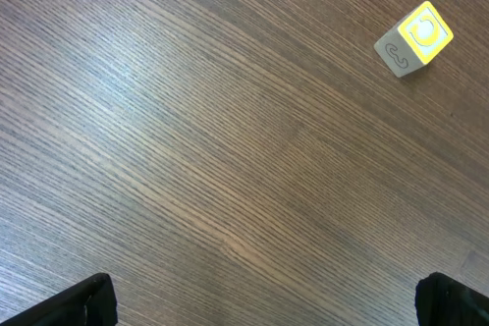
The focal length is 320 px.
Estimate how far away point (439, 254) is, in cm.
23.9
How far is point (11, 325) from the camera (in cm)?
6.3
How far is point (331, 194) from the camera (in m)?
0.22
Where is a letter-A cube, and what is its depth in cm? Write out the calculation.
Position in the image: (420, 34)
Edge pixels: (398, 21), (431, 60)
Apparent span = sqrt((431 - 398)**2 + (60 - 21)**2) = 51 px
True span ~ 3.1 cm
Distance from the camera = focal length * true span / apparent span = 320 * 3.1 / 51 = 19.5 cm
